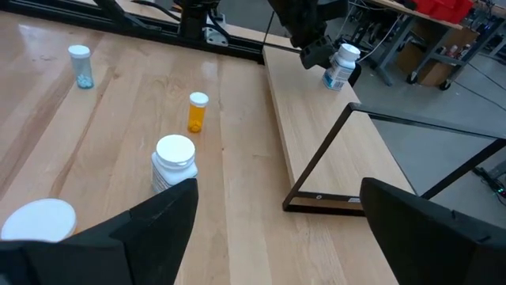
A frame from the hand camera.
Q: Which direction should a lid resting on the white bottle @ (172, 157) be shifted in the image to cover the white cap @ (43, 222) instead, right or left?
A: Left.
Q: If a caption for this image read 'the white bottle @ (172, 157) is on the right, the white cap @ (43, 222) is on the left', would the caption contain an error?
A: No.
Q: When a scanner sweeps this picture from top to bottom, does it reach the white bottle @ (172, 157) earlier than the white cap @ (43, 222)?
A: Yes.
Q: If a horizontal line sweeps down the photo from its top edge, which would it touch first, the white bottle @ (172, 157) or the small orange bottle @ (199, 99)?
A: The small orange bottle.
